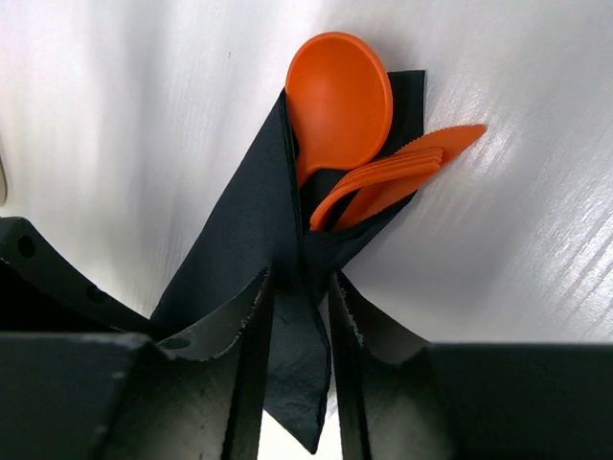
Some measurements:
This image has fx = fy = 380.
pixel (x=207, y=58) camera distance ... 0.156m
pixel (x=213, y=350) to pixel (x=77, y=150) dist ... 0.201m
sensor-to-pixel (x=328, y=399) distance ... 0.165m
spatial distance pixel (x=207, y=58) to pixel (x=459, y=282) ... 0.132m
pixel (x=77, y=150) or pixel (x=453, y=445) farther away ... pixel (x=77, y=150)
